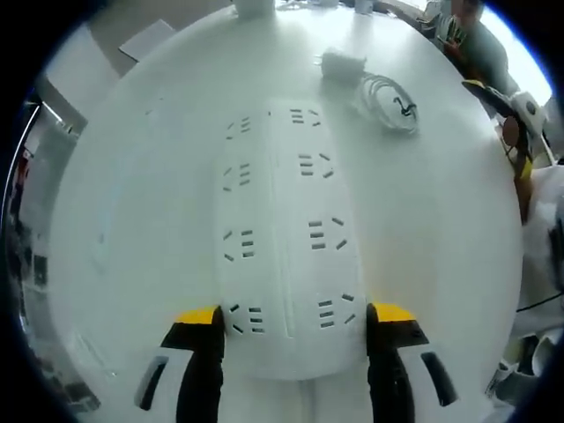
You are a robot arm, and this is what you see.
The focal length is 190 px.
**Question:** How far from the desk at 132,220 is the white power strip at 284,238?
**Answer:** 17.5 cm

**Question:** How far back from the lens is the spot at 352,240?
**Answer:** 9.8 cm

**Question:** Tell me how far into the scene the white power strip at 284,238 sits, measured from the camera.
**Answer:** 9.2 cm

**Question:** Judging from the image, how far is the spot at 277,330 from the spot at 144,154?
**Answer:** 23.9 cm

**Question:** Tell me: the desk at 132,220 or the spot at 264,204, which is nearer the camera?
**Answer:** the spot at 264,204

**Question:** Is the spot at 144,154 less than 9 cm out from the lens?
**Answer:** no

**Question:** How far from the camera would you say the spot at 143,166 is?
**Answer:** 16.4 cm

